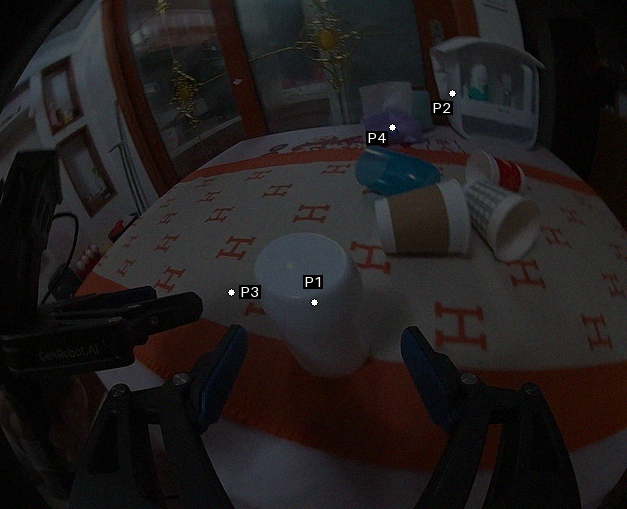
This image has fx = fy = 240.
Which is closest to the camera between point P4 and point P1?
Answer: point P1
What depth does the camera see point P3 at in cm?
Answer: 25.2
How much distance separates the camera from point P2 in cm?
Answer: 45.4
